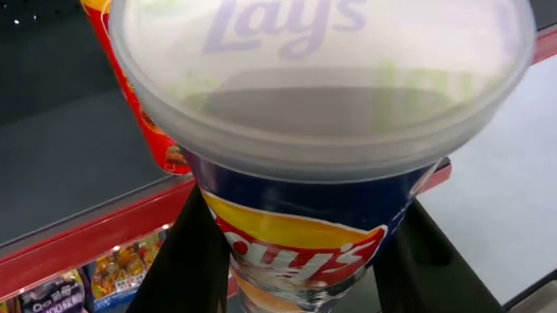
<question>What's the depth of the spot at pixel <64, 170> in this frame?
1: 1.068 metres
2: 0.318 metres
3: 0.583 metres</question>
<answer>2</answer>
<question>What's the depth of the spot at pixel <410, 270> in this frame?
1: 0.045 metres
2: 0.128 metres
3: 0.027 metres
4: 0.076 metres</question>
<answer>4</answer>
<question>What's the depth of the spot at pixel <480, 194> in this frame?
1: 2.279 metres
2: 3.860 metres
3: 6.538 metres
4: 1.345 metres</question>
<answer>4</answer>
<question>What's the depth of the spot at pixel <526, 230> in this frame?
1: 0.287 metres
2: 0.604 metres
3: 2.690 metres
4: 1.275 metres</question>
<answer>4</answer>
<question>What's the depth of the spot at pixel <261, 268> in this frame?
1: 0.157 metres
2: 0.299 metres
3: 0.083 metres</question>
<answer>3</answer>
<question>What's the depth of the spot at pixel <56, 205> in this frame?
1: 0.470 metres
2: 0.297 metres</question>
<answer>2</answer>
